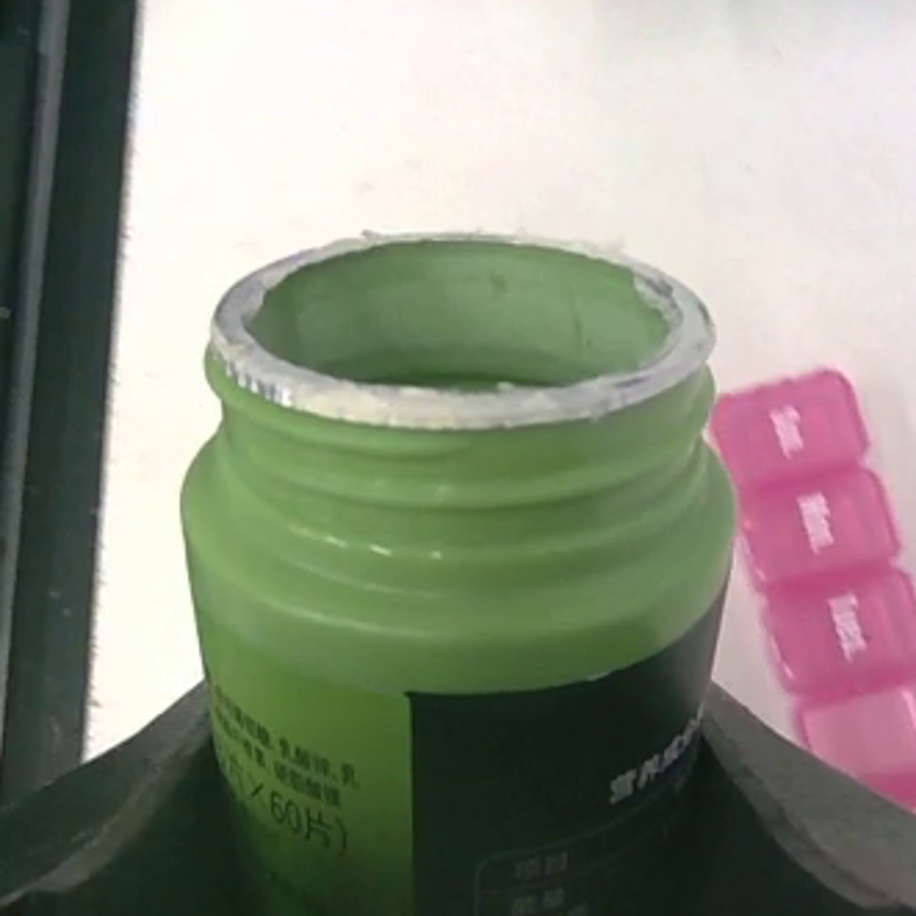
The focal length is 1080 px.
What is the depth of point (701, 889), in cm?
11.2
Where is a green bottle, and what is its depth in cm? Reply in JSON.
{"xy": [460, 507], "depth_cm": 7.8}
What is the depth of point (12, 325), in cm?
34.8
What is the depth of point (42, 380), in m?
0.344
